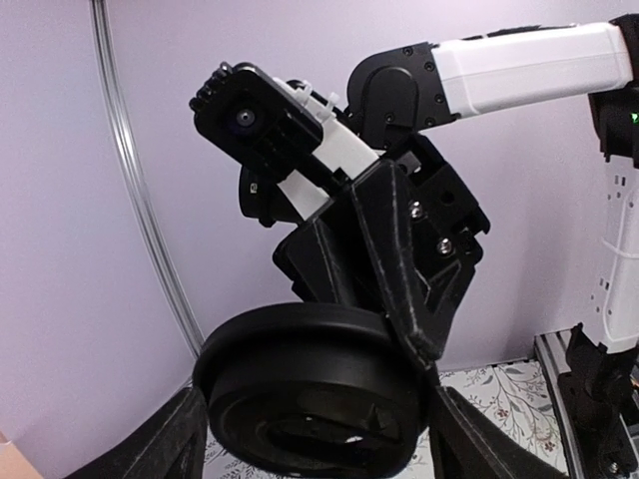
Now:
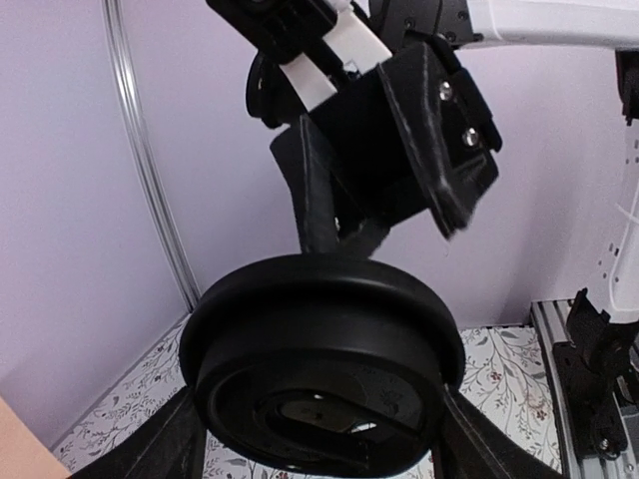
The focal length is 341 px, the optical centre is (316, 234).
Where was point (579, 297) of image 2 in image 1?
[576, 332]
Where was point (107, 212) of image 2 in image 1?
[114, 274]
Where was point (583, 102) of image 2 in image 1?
[567, 136]
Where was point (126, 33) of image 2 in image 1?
[123, 98]
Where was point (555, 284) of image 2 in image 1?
[556, 316]
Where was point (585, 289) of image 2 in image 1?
[580, 324]
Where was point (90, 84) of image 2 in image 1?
[91, 149]
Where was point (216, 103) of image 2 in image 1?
[214, 166]
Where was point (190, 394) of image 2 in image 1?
on the gripper
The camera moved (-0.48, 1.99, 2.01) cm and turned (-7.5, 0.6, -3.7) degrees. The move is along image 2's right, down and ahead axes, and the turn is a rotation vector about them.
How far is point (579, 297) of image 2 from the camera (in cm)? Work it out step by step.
In image 1: (576, 332)
Lens distortion: too large to triangulate
Depth ≈ 29.2 cm
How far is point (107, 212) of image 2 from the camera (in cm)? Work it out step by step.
In image 1: (114, 274)
Lens distortion: too large to triangulate
Depth ≈ 58.1 cm
